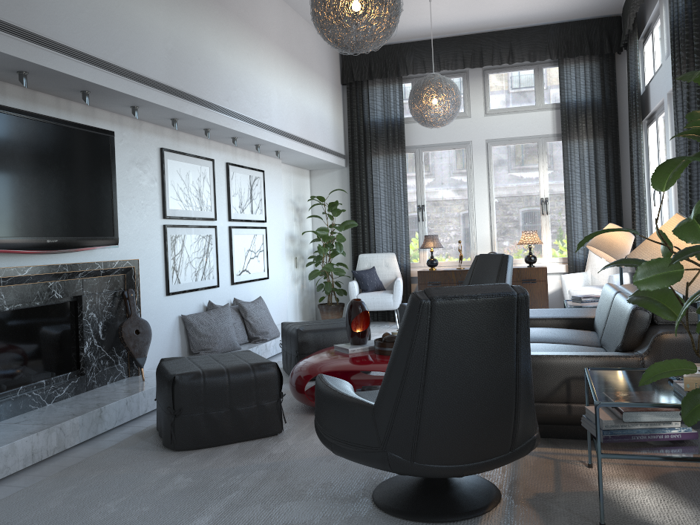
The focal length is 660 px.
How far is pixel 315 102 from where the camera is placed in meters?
7.02

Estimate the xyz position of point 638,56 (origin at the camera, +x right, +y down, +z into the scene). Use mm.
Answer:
(2804, -1996, 6274)

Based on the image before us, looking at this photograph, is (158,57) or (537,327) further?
(537,327)

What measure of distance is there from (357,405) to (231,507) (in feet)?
2.19

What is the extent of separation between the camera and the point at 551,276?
24.4ft

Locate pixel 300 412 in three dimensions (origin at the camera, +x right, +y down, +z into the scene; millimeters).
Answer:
(-286, 861, 3828)

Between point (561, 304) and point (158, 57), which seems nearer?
point (158, 57)

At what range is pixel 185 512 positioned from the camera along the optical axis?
8.12 ft

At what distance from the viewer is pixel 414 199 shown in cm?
787

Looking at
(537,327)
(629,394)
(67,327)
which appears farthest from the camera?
(537,327)

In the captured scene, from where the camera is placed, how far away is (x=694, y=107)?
4126 millimetres

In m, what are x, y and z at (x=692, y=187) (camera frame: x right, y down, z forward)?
(2.19, -0.48, 4.16)

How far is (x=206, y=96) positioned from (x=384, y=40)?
1.63m

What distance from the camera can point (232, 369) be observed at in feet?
10.9

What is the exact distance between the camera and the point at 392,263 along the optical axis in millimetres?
7679

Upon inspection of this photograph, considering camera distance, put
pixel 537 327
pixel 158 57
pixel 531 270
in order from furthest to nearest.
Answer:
pixel 531 270 > pixel 537 327 > pixel 158 57

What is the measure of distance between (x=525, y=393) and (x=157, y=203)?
134 inches

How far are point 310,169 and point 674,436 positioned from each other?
20.8ft

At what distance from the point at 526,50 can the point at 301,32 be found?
253 centimetres

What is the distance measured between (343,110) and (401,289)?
2388 mm

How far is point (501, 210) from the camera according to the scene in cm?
758

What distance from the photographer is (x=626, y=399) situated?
219cm
